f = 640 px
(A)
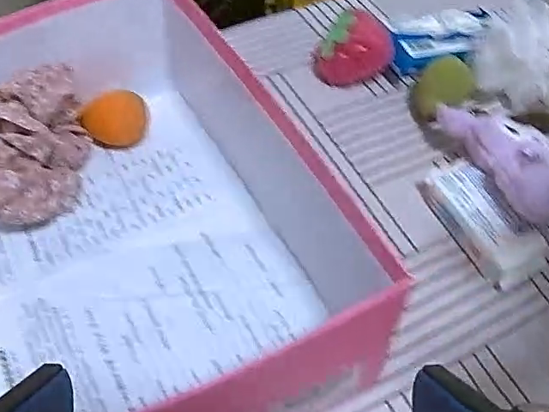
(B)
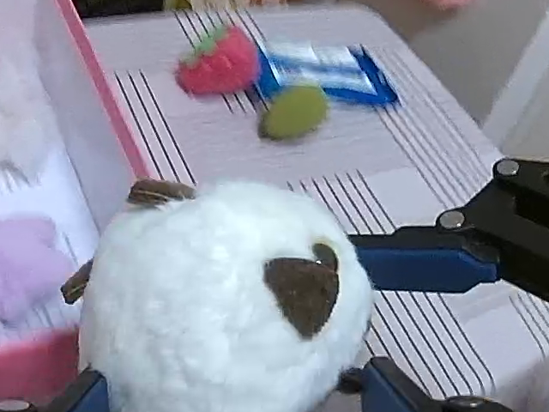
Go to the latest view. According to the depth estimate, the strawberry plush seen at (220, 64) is 47 cm from the camera.
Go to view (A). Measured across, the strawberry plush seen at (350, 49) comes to 5 cm.
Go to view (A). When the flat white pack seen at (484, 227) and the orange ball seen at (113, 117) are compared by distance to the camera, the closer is the flat white pack.
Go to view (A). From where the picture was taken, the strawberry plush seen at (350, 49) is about 47 cm away.
